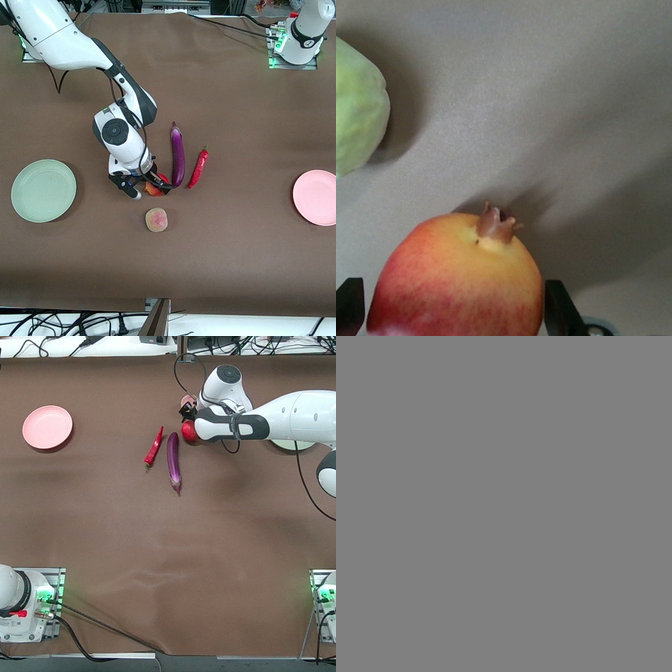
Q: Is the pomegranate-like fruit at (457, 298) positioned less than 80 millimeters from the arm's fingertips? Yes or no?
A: Yes.
